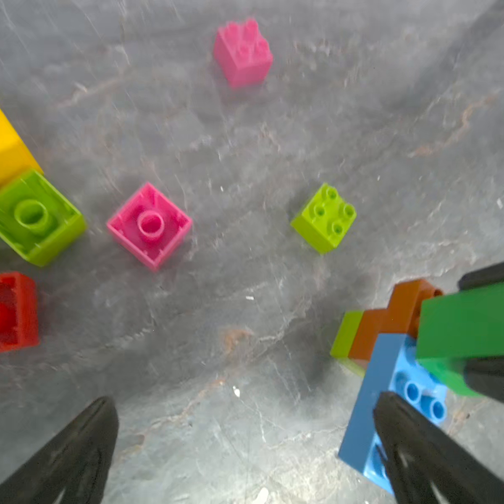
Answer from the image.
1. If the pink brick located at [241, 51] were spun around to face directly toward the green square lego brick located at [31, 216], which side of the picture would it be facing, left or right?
left
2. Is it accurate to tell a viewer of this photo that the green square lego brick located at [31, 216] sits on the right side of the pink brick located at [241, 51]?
no
